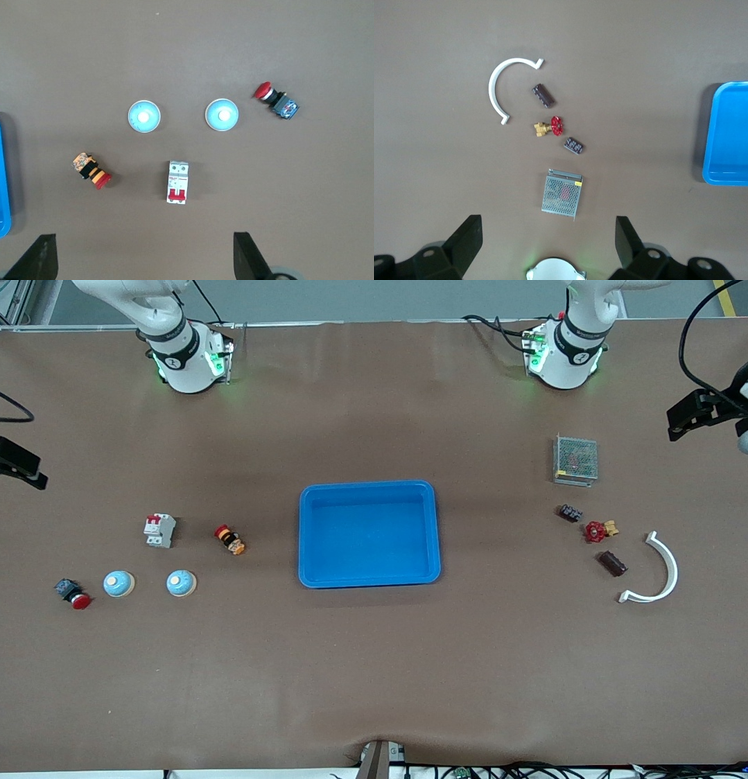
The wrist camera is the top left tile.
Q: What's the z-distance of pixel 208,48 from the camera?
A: 581 mm
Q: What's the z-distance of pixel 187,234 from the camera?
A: 631 mm
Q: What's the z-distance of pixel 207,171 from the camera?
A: 614 mm
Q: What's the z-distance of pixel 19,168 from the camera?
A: 602 mm
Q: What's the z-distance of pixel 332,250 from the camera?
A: 643 mm
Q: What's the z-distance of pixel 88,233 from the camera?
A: 625 mm
